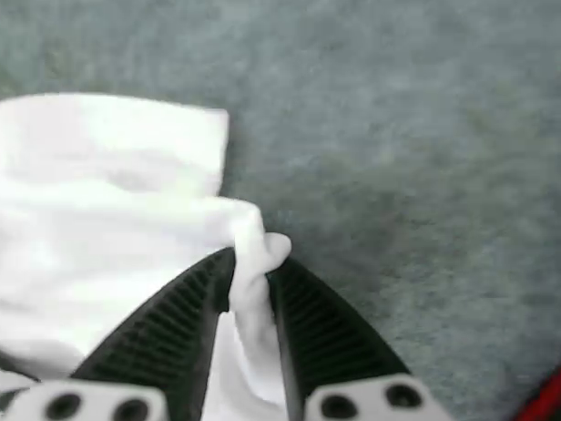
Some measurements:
- how far away is the spot at pixel (x=479, y=80) from the camera in this shot
Give it in m.
= 0.111
- The spot at pixel (x=560, y=301) or the spot at pixel (x=75, y=159): which one is farther away from the camera?
= spot at pixel (x=560, y=301)
- Looking at this photo, what's the depth of the spot at pixel (x=449, y=372)? Give it in m.
= 0.160
- What's nearer the camera in this picture, the spot at pixel (x=71, y=125) or the spot at pixel (x=453, y=355)?
= spot at pixel (x=71, y=125)
- How far away from the viewer does the spot at pixel (x=239, y=384) sit? Give it in m.
= 0.141
- I'm wondering how far the spot at pixel (x=239, y=384) is from the spot at pixel (x=449, y=372). Give it in m.
= 0.080
